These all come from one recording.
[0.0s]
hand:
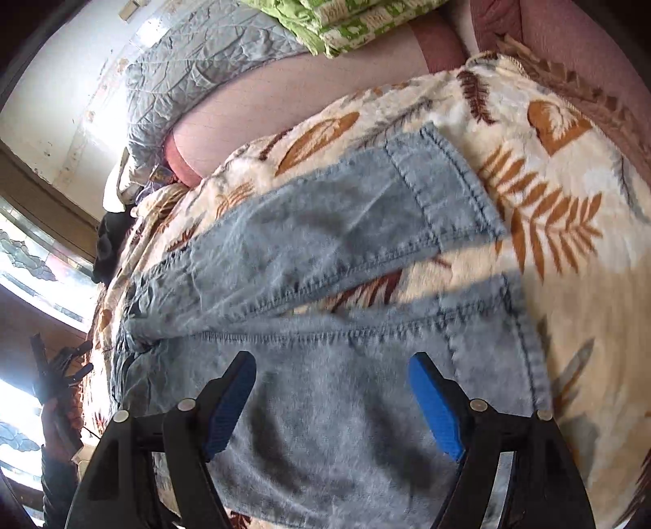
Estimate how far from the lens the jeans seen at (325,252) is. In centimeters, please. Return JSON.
{"answer_cm": 21.6}

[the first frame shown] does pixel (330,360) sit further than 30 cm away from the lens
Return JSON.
{"answer": false}

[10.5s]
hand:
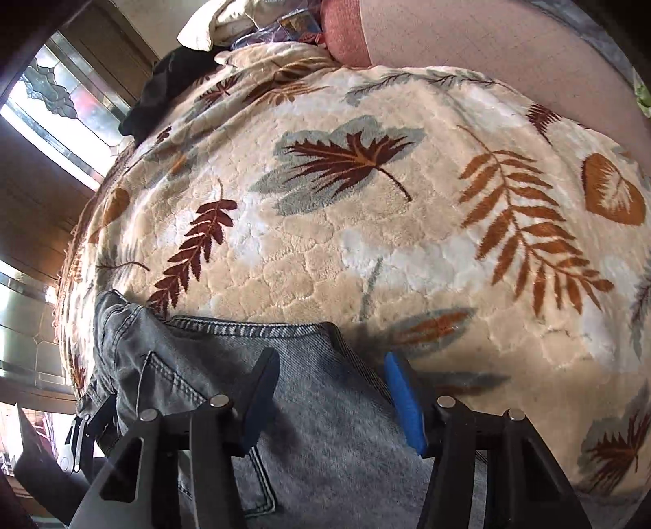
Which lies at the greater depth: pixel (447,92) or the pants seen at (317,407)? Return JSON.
{"answer": "pixel (447,92)"}

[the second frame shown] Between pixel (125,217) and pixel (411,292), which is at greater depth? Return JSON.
{"answer": "pixel (125,217)"}

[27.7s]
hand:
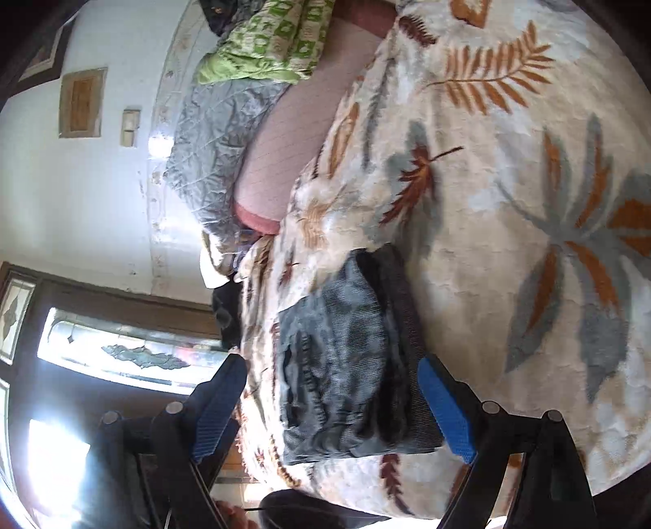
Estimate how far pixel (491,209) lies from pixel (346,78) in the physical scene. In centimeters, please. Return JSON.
{"answer_cm": 51.6}

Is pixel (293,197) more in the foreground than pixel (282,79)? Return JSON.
{"answer": false}

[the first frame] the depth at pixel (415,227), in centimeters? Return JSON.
{"answer_cm": 19.5}

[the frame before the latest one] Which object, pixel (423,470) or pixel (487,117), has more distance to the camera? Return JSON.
{"answer": "pixel (487,117)"}

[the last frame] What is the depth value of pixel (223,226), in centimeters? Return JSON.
{"answer_cm": 79.5}

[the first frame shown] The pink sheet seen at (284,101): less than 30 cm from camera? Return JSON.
{"answer": false}

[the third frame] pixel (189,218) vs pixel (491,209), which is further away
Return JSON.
{"answer": "pixel (189,218)"}

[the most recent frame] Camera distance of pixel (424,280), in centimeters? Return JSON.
{"answer_cm": 20.3}

